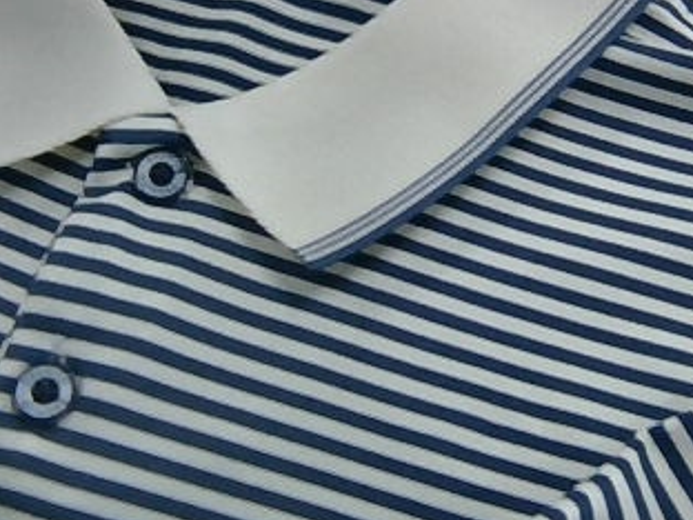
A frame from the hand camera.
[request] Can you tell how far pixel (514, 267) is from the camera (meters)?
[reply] 0.210 m
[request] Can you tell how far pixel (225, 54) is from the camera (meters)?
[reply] 0.232 m
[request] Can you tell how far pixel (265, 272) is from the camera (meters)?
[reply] 0.210 m
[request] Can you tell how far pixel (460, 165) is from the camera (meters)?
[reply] 0.213 m
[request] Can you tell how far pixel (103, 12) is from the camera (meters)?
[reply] 0.229 m
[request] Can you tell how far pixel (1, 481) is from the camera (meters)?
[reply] 0.193 m
